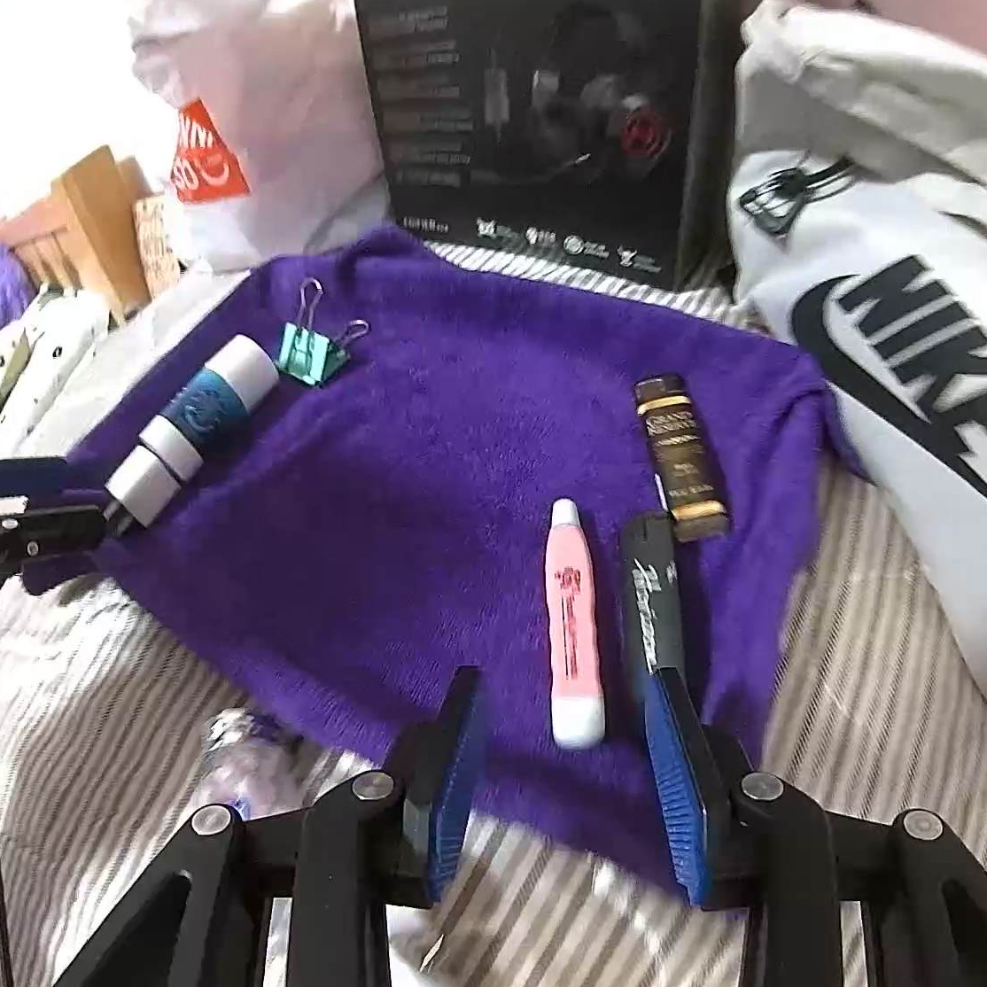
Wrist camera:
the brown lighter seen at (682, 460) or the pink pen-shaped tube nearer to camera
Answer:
the pink pen-shaped tube
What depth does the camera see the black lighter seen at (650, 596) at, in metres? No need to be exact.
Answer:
approx. 0.18 metres
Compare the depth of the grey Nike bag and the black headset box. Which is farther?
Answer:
the black headset box
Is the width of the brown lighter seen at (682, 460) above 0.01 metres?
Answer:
yep
